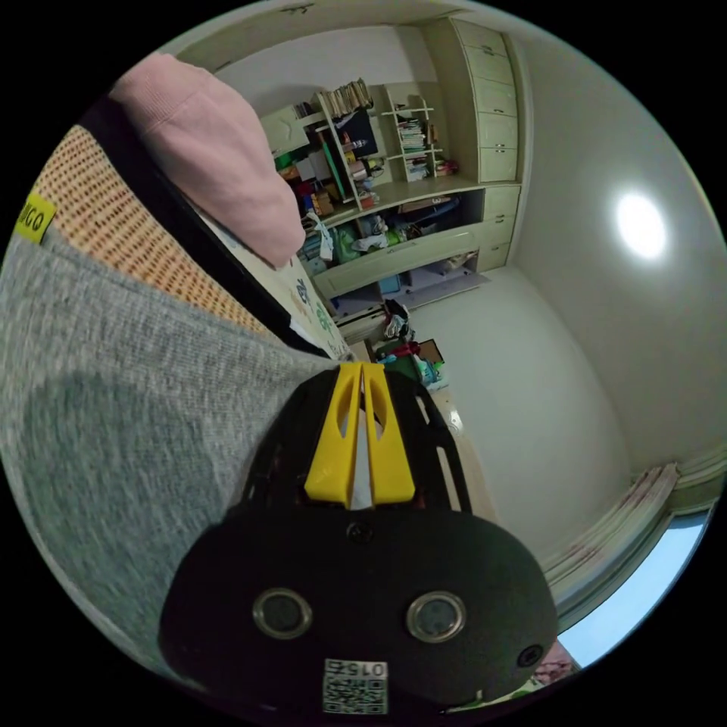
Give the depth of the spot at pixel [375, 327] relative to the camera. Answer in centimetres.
Around 300.7 cm
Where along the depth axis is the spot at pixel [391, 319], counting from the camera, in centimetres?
Around 302.7 cm
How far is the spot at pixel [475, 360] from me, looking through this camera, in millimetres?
Around 3128 mm
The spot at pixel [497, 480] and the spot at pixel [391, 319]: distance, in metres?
Around 2.777 m
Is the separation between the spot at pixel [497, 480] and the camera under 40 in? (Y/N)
N
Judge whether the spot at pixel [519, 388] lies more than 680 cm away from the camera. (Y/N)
N
